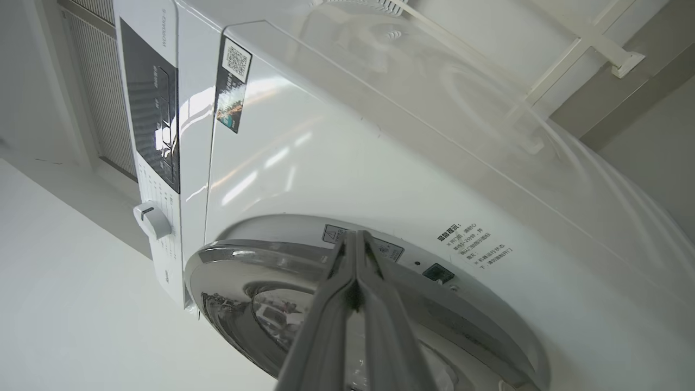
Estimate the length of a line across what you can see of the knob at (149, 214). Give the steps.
Actual size ≈ 5.2 cm
Opposite edges: (143, 202), (161, 238)
Size in the image = √((161 − 143)² + (238 − 202)²) = 40 px
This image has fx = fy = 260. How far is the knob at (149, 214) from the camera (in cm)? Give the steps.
Depth = focal length × actual size / size in the image = 260 × 5.2 / 40 = 33.8 cm
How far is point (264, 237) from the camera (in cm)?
22.6
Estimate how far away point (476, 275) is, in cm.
19.1
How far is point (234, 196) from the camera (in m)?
0.250
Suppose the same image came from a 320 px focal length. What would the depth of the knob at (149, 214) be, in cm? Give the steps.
Depth = focal length × actual size / size in the image = 320 × 5.2 / 40 = 41.6 cm
